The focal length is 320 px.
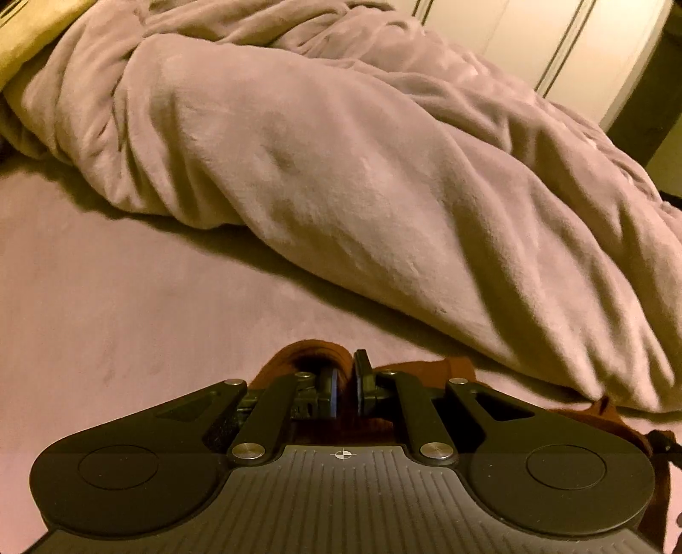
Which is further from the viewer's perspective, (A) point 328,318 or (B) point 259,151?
(A) point 328,318

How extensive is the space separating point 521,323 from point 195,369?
22.8 centimetres

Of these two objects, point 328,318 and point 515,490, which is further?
point 328,318

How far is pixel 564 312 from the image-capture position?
20.1cm

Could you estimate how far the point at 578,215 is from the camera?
0.225 metres

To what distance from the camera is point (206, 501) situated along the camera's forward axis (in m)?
0.043

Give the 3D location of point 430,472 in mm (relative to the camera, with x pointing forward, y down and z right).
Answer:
(53, 38, 17)

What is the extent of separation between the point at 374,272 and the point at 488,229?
82 mm

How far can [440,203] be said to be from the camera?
0.645 ft

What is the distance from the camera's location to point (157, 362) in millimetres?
183

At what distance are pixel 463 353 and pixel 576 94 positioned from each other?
197.9 centimetres

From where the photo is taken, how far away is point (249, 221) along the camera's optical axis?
215 millimetres

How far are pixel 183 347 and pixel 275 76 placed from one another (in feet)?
0.680

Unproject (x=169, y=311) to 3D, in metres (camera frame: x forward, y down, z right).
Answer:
(0.206, 0.022, -0.128)

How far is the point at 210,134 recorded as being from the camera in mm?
188

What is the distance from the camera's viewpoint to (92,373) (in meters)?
0.162
